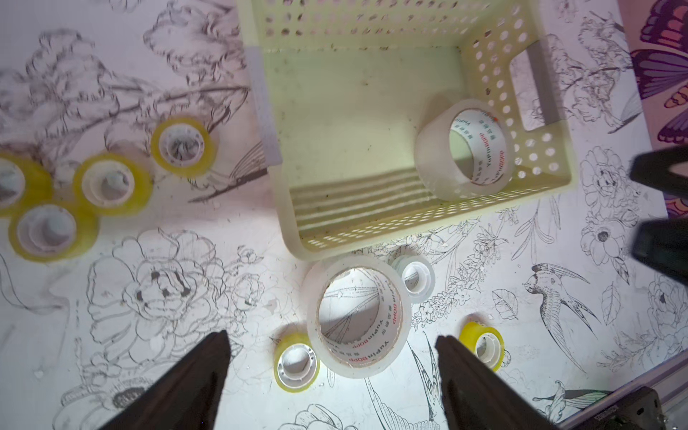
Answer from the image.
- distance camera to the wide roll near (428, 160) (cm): 26.4
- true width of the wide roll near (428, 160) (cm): 10.4
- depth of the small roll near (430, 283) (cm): 25.7
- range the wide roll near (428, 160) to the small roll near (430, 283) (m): 0.124
